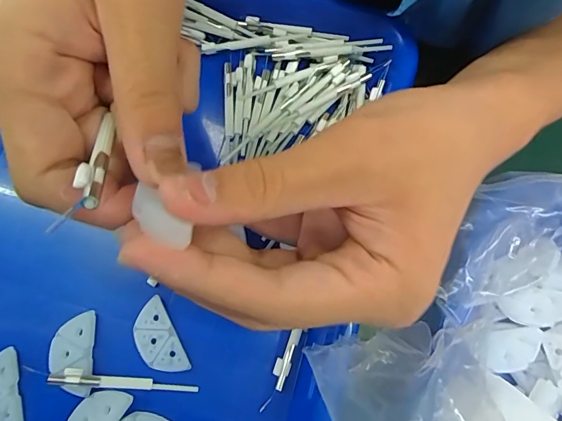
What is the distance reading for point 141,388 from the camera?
0.201 m

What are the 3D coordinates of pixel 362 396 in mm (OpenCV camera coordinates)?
(32, 73, 164)

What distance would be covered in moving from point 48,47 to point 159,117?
38 millimetres

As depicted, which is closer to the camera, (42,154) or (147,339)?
(42,154)

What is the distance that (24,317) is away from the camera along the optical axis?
211 mm

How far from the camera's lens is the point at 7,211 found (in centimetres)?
22.7

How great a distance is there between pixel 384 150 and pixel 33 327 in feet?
0.642

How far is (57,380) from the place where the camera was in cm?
19.1

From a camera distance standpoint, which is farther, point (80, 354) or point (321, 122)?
point (321, 122)

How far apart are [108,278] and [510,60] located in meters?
0.223

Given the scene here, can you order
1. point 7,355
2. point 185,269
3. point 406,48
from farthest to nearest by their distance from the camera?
point 406,48
point 7,355
point 185,269

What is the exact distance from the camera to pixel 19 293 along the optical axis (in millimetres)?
216

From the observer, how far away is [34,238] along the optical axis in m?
0.225

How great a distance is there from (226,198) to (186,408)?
0.134 meters

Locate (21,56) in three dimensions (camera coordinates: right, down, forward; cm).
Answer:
(-7.8, -4.6, 12.1)

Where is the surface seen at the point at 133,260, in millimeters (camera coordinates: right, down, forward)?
(-42, 14, 117)

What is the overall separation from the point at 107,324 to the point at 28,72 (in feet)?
0.442

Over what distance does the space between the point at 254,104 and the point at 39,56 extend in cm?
13.9

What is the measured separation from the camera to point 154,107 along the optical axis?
13.0 centimetres

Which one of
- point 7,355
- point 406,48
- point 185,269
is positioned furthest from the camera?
point 406,48

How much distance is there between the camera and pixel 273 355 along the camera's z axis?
216 millimetres

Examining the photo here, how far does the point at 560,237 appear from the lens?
194mm
